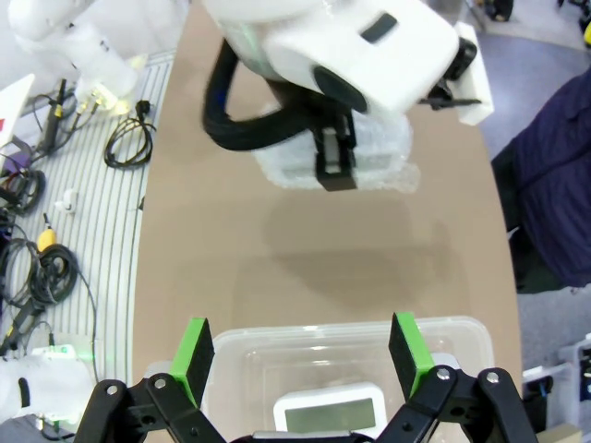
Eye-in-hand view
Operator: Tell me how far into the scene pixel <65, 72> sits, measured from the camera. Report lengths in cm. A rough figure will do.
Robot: 180 cm
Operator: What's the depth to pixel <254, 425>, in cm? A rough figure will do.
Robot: 42 cm
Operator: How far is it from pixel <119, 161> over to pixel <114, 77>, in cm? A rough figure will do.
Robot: 25 cm
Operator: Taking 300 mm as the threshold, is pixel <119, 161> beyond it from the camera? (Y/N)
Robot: Y
